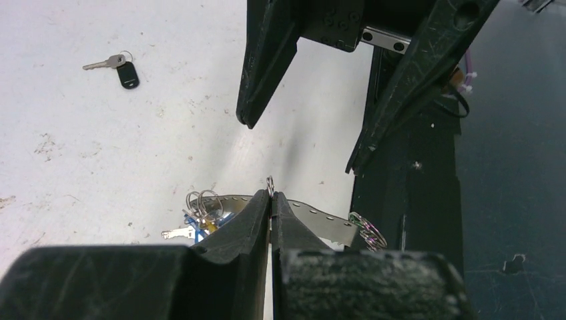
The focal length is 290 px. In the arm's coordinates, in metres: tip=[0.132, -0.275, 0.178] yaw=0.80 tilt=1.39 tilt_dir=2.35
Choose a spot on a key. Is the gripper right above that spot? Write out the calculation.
Key: at (185, 233)
Where the gripper would land: (255, 257)
Offset right in the image ~ -0.073 m
Offset up in the image ~ 0.022 m
Image right, in the arm's axes = (cos(yaw), sin(yaw)) = (cos(0.80), sin(0.80)) = (0.697, 0.717)
Image up, in the arm's axes = (-sin(yaw), cos(yaw)) = (-0.717, 0.697)
Move = offset right * image right + offset up * image up = -0.073 * (0.697, 0.717) + 0.022 * (-0.717, 0.697) = (-0.067, -0.037) m
Goal = tip + move = (0.132, -0.275) + (-0.067, -0.037) = (0.065, -0.312) m
Length of the move = sqrt((-0.067)**2 + (-0.037)**2) = 0.077 m
Lined up (within 0.02 m)? 0.077 >= 0.02, so no
